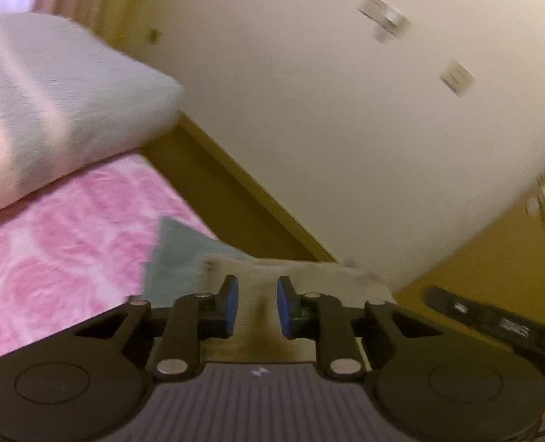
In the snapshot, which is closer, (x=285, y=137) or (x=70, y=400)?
(x=70, y=400)

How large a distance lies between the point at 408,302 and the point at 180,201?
3.594 ft

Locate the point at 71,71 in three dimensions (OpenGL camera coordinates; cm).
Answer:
(-37.8, 28.1, -40.9)

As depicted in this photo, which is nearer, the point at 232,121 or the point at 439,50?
the point at 439,50

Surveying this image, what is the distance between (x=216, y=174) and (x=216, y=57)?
0.584 meters

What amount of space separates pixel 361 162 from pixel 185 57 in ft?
3.466

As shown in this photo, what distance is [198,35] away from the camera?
1250mm

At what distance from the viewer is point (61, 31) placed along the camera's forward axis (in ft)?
1.553

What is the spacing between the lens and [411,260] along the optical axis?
3.976ft

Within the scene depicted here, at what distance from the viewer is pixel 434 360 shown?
5.8cm

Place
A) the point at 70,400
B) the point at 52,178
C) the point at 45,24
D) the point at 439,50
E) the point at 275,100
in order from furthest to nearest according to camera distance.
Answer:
the point at 275,100
the point at 439,50
the point at 45,24
the point at 52,178
the point at 70,400

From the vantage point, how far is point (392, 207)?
116.4 cm

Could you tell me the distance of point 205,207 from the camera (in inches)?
47.08

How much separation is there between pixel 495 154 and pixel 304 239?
3.029 ft

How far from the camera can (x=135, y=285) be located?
39.2 cm

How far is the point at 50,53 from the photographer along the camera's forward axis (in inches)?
16.08

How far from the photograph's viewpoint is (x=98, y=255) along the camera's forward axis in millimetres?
386

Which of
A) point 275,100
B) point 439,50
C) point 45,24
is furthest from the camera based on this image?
point 275,100

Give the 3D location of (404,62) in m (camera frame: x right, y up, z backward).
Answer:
(0.489, 0.569, -0.887)

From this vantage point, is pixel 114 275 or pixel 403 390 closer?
pixel 403 390

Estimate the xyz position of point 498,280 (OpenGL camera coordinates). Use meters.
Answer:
(0.885, -0.240, -0.887)

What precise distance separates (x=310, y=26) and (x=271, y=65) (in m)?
0.250

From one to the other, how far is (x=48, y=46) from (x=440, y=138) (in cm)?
123.3
